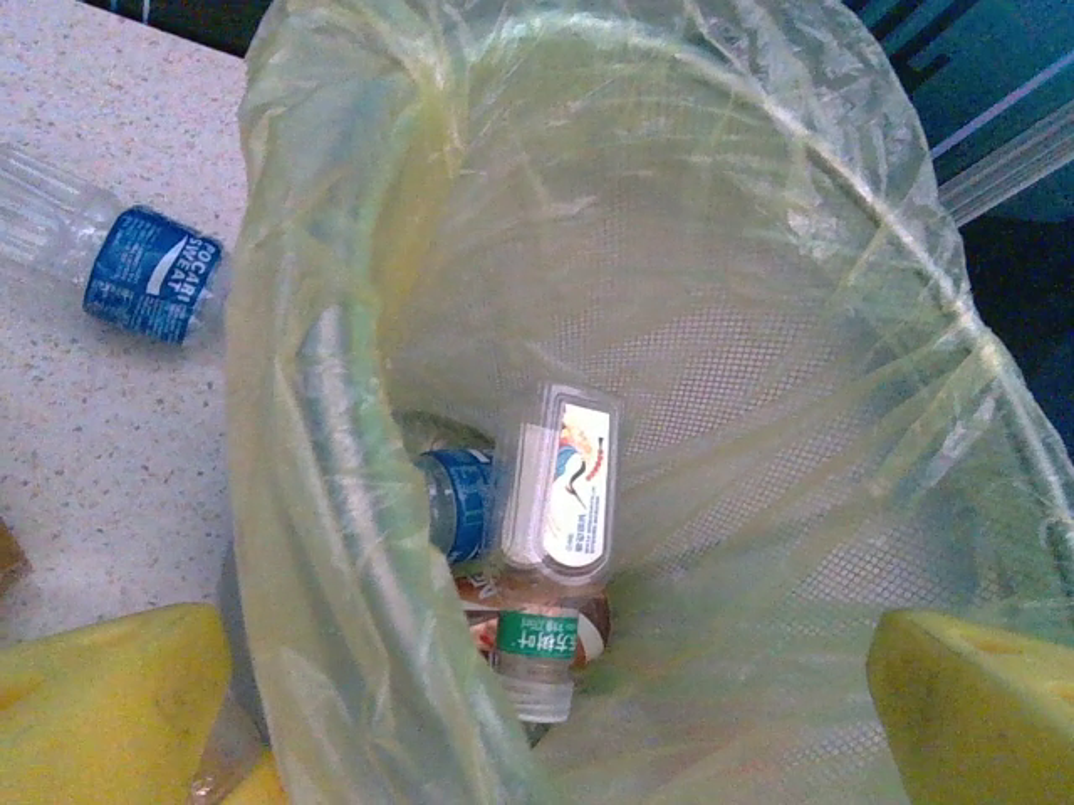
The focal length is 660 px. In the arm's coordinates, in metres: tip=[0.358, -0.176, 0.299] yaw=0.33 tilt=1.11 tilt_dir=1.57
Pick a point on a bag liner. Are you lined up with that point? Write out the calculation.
Bag liner: at (302, 420)
Going straight down, the gripper lands at: (228, 730)
Offset right in the image ≈ -0.040 m (measured parallel to the ground, though from here the point appears right of the landing spot)
Offset up in the image ≈ 0.023 m
Image right, in the arm's axes = (cos(yaw), sin(yaw)) = (cos(0.33), sin(0.33)) = (0.946, 0.324)
Image up, in the arm's axes = (-sin(yaw), cos(yaw)) = (-0.324, 0.946)
Move = offset right × image right + offset up × image up = -0.040 × (0.946, 0.324) + 0.023 × (-0.324, 0.946) = (-0.045, 0.009) m
New position = tip + move = (0.358, -0.176) + (-0.045, 0.009) = (0.313, -0.167) m
Length of the move = √((-0.045)² + 0.009²) = 0.046 m
Lined up (within 0.02 m)? 0.046 ≥ 0.02, so no
